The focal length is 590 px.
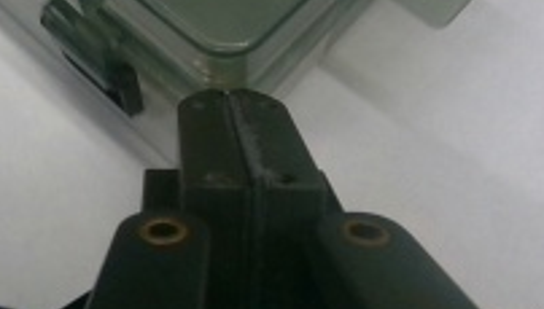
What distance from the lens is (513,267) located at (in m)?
0.148

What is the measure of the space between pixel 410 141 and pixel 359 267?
90 millimetres

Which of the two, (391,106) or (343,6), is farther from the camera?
(391,106)

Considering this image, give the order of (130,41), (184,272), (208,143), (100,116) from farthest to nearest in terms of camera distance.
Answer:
(100,116) > (130,41) > (208,143) > (184,272)

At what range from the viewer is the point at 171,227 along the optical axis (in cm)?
7.4

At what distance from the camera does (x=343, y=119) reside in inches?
6.12

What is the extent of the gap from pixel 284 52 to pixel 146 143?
0.222 feet

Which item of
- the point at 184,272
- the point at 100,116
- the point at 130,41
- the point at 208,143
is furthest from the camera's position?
the point at 100,116

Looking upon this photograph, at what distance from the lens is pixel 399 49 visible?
16.1 cm

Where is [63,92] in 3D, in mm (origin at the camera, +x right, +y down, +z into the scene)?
(-57, -17, 154)

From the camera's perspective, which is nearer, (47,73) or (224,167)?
(224,167)

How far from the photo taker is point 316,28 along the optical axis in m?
0.112

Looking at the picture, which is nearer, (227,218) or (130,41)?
(227,218)

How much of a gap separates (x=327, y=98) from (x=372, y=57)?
17mm

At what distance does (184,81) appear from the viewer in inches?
3.82

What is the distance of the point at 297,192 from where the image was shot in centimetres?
8.0

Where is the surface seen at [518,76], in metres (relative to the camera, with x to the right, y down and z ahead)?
(0.062, -0.021, 0.161)

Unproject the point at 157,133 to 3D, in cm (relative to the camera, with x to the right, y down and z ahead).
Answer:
(-3.0, -0.6, 15.2)

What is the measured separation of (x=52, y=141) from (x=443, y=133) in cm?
10.1

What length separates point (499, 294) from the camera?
0.480 ft

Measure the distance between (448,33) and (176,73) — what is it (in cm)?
9.4

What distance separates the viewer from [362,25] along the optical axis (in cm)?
16.2
